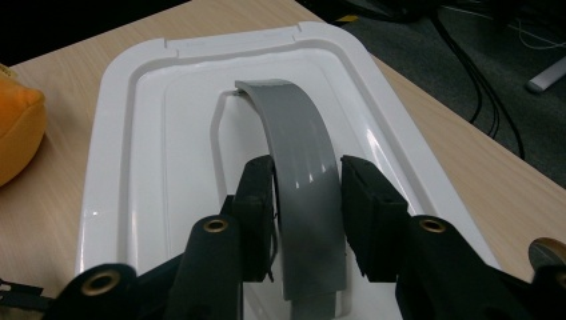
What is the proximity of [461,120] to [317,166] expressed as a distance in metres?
0.31

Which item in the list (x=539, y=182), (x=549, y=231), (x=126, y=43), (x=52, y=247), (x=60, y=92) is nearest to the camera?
(x=52, y=247)

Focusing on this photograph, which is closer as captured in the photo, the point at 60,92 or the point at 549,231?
the point at 549,231

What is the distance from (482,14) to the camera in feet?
5.27

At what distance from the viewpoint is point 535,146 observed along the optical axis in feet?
3.73

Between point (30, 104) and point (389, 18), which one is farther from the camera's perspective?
point (389, 18)

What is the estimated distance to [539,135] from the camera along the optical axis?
1.17m

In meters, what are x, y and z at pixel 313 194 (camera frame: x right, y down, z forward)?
(0.011, 0.012, 0.104)

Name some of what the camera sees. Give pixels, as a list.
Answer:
- white lid [132,134]

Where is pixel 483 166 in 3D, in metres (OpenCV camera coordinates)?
(0.217, 0.007, 0.310)

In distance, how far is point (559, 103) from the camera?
4.144 feet

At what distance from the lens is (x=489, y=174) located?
305 millimetres

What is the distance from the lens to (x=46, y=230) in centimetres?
25.4

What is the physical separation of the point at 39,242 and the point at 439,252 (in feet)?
1.02

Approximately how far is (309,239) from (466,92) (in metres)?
1.46

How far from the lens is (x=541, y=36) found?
1511 mm

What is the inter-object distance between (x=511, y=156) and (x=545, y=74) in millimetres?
1424

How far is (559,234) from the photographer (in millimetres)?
273
